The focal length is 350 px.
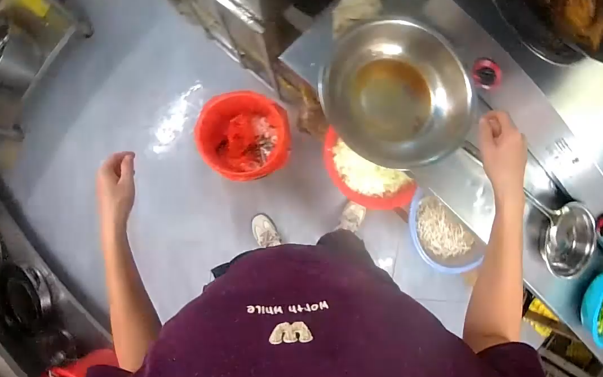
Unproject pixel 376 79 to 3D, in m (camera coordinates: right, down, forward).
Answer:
(0.143, -0.211, 0.640)

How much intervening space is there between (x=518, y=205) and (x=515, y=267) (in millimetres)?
81

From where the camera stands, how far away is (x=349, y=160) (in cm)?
103.6

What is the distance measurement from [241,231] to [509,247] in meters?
1.18

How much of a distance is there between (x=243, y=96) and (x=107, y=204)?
28.81 inches

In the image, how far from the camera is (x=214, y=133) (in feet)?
3.75

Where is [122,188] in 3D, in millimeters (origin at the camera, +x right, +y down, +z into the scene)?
(-255, 3, 447)

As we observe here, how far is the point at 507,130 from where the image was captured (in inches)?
15.46

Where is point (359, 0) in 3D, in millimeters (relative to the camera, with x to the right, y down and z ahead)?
(101, -348, 569)

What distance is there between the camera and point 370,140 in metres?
0.64

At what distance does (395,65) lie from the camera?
2.101ft

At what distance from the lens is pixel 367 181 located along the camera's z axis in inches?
41.69

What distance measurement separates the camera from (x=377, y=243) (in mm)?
1444

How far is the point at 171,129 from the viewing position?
1469 millimetres

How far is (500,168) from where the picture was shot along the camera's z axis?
385mm
